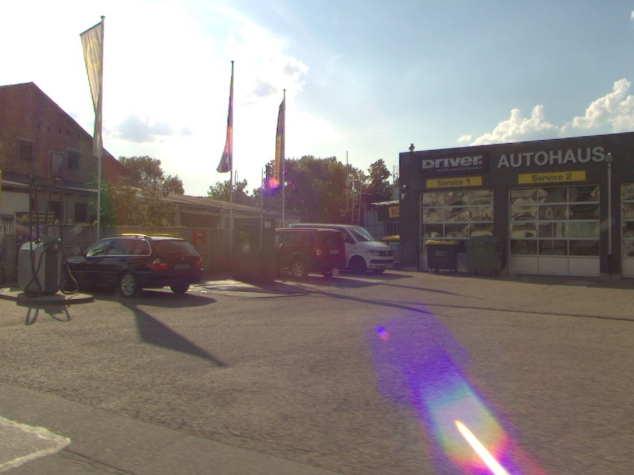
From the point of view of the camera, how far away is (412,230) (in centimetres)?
2343

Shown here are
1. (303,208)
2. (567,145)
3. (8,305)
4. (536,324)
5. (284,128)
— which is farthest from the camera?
(303,208)

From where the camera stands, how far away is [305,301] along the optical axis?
12.4m

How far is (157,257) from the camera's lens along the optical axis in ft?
39.3

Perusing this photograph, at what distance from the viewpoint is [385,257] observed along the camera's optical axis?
20.9 m

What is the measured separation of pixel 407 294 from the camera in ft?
46.8

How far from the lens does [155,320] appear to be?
28.8 feet

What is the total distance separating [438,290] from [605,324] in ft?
19.6

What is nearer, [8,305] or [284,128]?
[8,305]

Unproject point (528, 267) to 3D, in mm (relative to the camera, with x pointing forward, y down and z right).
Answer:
(21176, 1156, 8498)

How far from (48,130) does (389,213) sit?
22939 millimetres

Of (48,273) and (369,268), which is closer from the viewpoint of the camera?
(48,273)

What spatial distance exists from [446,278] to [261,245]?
704 centimetres

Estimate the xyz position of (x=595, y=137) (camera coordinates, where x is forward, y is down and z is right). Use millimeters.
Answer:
(19487, -3554, 10328)

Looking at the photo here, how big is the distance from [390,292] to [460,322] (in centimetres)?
534

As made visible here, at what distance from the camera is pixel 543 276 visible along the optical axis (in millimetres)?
20334

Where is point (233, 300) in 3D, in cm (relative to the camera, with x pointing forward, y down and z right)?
(1191, 136, -189)

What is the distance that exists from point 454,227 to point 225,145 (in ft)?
43.0

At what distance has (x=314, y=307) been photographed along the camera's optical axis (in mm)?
11263

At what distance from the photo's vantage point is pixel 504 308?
11.8 m

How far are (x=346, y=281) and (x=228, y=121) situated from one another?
8860 millimetres

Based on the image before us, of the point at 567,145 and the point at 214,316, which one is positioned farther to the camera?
the point at 567,145

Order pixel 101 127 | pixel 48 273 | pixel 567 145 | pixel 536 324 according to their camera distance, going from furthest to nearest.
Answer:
pixel 567 145 → pixel 101 127 → pixel 48 273 → pixel 536 324
